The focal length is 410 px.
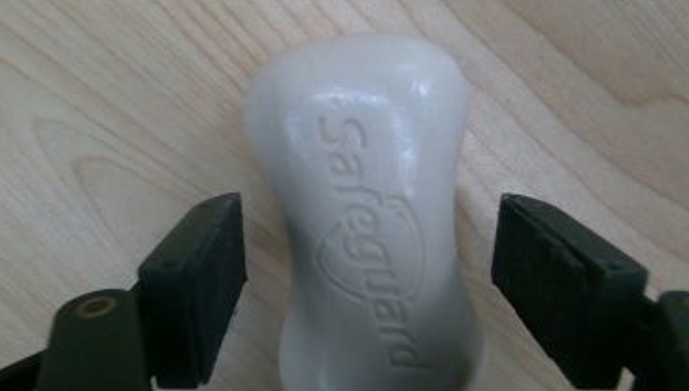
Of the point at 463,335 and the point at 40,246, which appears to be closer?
the point at 463,335

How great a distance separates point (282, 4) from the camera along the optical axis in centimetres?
10.9

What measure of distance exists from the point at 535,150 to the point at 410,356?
0.070 meters

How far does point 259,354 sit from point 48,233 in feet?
0.226

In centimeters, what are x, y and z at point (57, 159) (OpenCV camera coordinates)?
(-7.9, -1.0, 11.1)

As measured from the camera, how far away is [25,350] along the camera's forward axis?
116 mm

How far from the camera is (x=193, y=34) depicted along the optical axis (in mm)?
109

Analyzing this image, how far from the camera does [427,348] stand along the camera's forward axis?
0.251ft

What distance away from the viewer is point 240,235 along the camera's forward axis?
91mm

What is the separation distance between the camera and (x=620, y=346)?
6.8cm

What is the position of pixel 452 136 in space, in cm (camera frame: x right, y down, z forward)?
(2.0, -1.1, 7.6)

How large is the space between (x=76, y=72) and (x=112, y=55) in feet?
0.036

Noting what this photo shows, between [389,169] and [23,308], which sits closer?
[389,169]

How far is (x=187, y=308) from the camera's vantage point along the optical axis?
0.064 metres

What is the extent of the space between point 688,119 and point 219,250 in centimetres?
12.8

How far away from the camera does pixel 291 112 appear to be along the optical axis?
0.071 metres

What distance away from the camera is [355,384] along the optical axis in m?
0.080

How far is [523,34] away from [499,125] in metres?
0.025

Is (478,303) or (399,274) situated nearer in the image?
(399,274)

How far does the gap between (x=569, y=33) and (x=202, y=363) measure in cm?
11.9

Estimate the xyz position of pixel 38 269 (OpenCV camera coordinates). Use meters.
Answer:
(-0.087, 0.021, 0.114)
